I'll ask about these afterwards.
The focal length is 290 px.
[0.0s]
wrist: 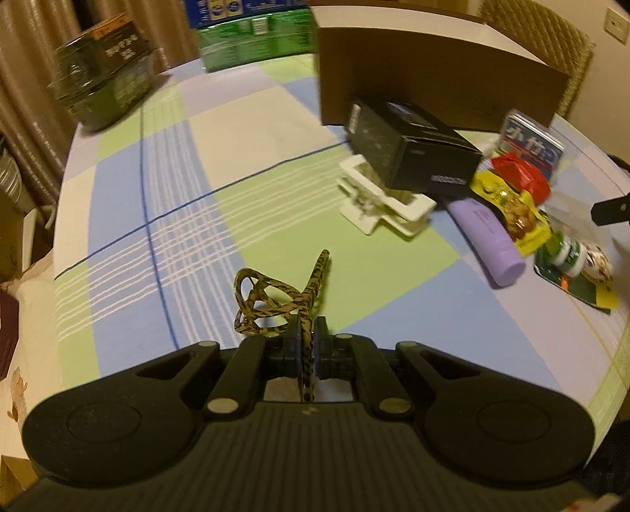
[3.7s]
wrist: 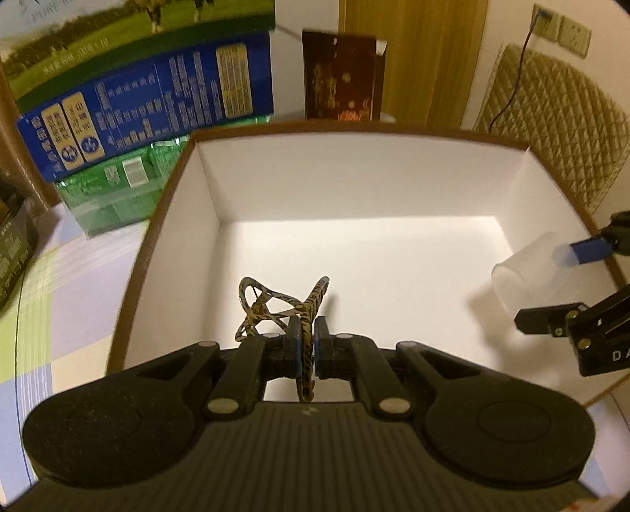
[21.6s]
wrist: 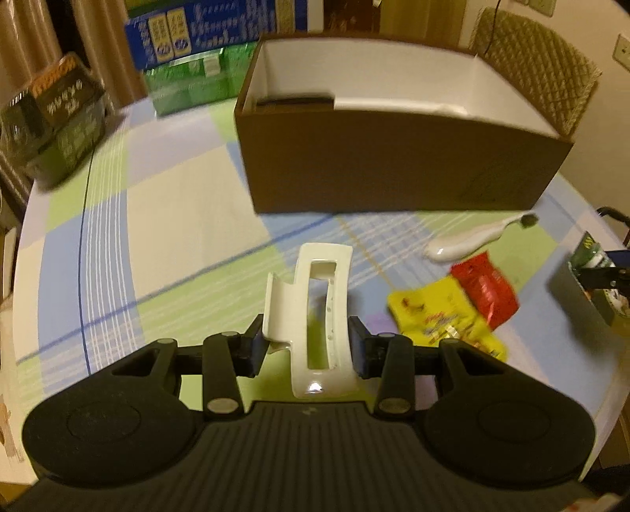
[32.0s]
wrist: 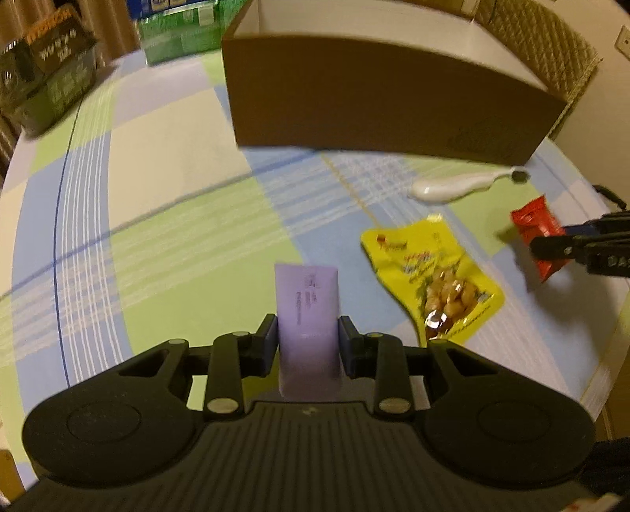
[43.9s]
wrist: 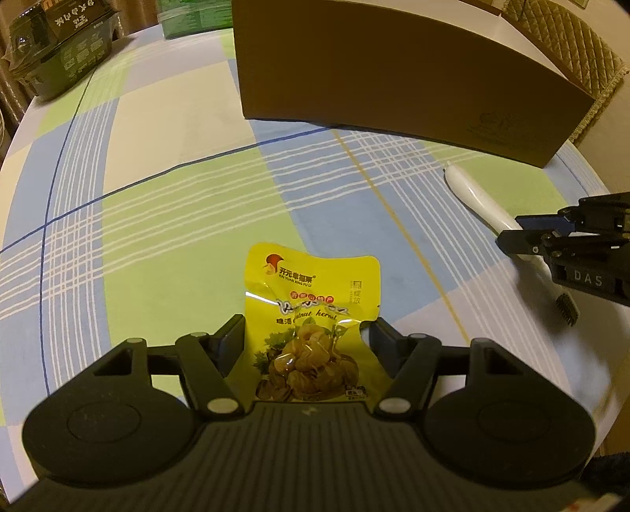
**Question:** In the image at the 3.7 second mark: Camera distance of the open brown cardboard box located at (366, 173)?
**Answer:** 0.272 m

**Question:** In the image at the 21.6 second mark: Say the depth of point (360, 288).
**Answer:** 0.247 m

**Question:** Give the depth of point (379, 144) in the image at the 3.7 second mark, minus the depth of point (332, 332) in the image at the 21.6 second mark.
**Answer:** 0.107 m

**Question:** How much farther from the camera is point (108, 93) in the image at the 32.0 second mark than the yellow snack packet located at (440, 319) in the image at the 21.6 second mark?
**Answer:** 0.118 m

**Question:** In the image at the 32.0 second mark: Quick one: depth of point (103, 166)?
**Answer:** 0.257 m

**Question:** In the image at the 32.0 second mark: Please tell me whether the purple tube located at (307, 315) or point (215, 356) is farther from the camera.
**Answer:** the purple tube located at (307, 315)

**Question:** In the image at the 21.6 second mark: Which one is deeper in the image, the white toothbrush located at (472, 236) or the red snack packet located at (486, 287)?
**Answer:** the white toothbrush

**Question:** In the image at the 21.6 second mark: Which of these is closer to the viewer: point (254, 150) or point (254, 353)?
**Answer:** point (254, 353)

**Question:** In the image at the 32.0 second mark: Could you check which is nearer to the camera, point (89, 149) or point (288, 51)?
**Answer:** point (288, 51)

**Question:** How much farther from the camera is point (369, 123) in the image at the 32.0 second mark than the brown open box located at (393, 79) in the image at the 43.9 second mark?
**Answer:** 0.047 m

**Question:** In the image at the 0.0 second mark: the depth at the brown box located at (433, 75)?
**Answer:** 0.259 m

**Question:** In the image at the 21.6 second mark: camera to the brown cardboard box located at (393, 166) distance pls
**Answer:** 0.239 m

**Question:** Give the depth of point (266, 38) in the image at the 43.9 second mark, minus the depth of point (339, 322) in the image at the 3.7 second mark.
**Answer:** -0.068 m

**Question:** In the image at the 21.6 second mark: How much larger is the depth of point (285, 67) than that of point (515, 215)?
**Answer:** 0.090 m

